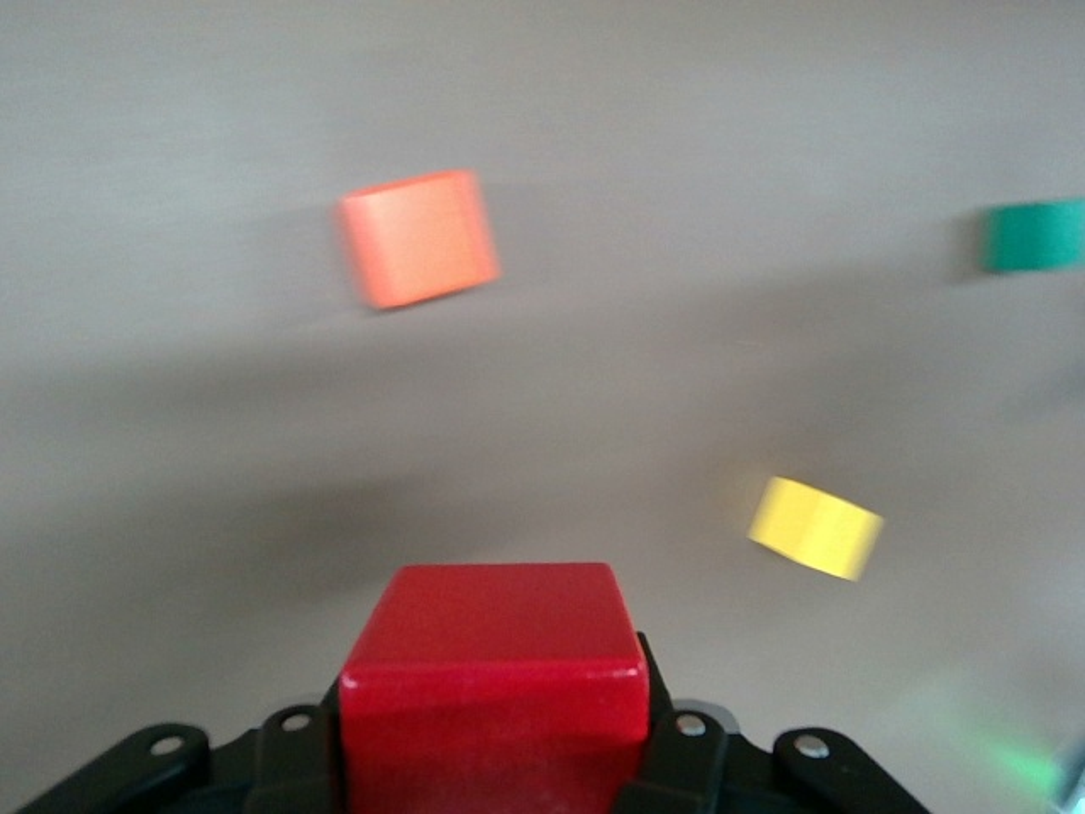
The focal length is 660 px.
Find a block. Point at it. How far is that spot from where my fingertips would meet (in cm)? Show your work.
Where the fingertips would meet: pixel (506, 662), depth ≈ 16.4 cm
Block: pixel (495, 679), depth ≈ 10.7 cm
Ahead = object depth - fingertip depth = 10.7 - 16.4 = -5.7 cm
Right of the fingertips ≈ 0.2 cm
Down from the fingertips ≈ -1.9 cm
Distance = √(ahead² + right² + down²) = √((-5.7)² + 0.2² + (-1.9)²) = 6.0 cm
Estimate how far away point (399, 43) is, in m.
0.309
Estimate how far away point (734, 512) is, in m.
0.461
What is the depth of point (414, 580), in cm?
14.6
